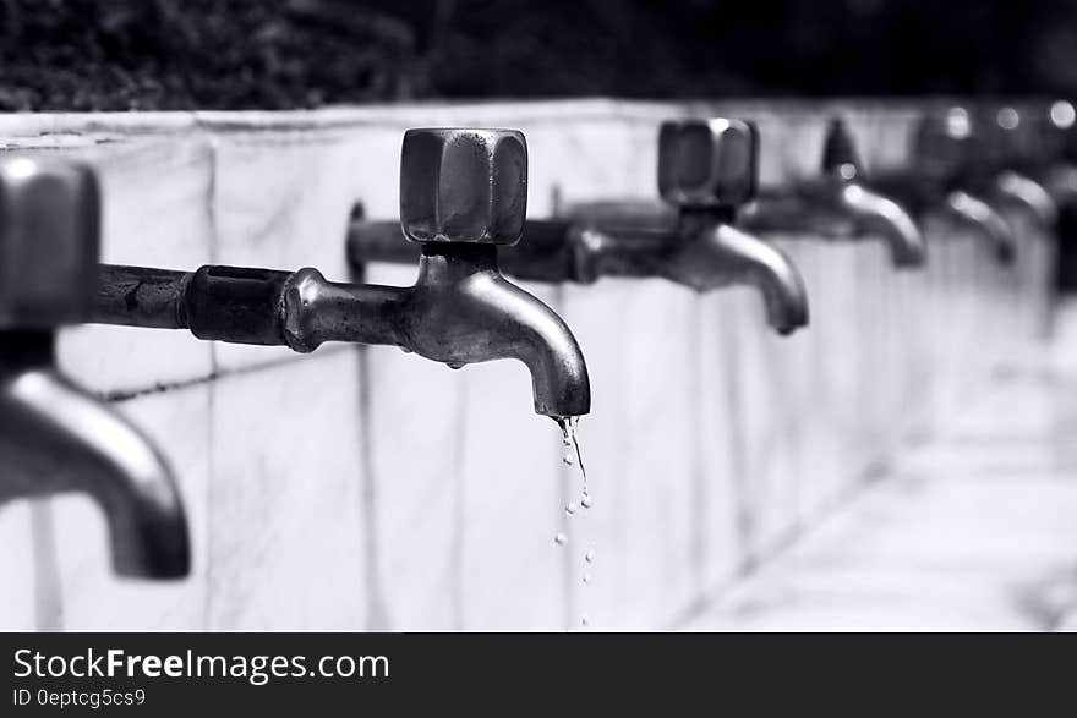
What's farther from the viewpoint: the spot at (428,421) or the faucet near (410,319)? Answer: spot at (428,421)
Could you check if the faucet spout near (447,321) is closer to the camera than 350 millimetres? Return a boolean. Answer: False
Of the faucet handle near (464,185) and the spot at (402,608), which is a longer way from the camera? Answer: spot at (402,608)
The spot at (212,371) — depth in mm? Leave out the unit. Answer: 969
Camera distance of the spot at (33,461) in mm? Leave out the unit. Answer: 668
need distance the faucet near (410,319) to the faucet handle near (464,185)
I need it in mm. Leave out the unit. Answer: 51
